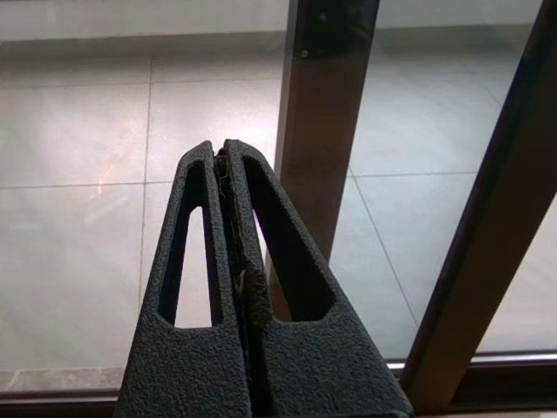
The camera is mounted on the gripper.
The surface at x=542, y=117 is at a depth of 0.684 m.
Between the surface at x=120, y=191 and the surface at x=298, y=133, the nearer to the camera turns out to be the surface at x=298, y=133.
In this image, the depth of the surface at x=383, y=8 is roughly 0.578 m.
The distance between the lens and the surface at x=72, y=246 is 0.838 m.
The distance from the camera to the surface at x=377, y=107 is 0.659 m.
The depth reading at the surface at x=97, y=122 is 0.721 m.
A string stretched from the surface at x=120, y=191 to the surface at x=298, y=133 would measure 0.307 m.
